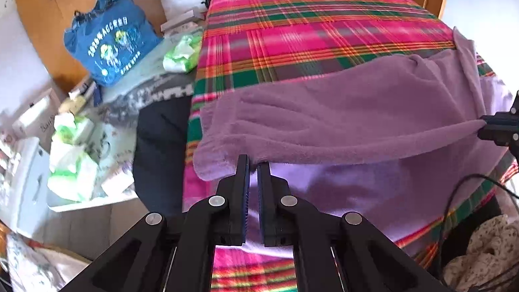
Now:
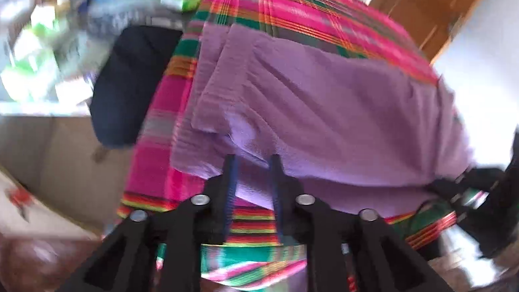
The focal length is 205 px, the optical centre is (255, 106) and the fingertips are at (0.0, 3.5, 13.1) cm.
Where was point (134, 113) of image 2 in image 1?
[175, 187]
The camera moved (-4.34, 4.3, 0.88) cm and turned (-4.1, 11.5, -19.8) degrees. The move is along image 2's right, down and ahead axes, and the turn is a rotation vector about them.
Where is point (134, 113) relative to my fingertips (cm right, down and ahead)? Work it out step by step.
Same point in image 1: (175, 187)
Lens distortion: too large to triangulate
Depth ≈ 26.9 cm
Right of the camera ≈ -18.2 cm
Down from the camera ≈ 1.0 cm
From the fingertips = (right, down, depth) - fingertips = (-18.2, 1.0, 26.9) - (0.0, 3.5, 13.1) = (-18.2, -2.5, 13.8) cm
If I closed now, would that point be between the fingertips? no
